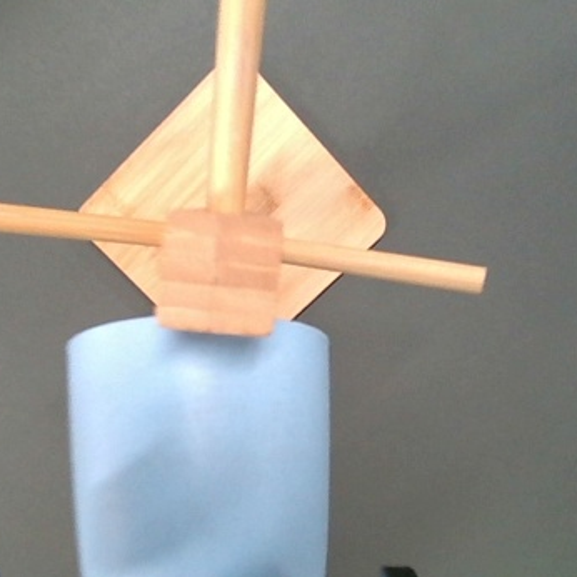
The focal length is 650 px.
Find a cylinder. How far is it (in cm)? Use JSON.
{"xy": [199, 431], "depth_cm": 14.9}
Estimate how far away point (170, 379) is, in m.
0.148
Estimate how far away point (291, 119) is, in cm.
43.4
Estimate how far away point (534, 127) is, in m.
0.442
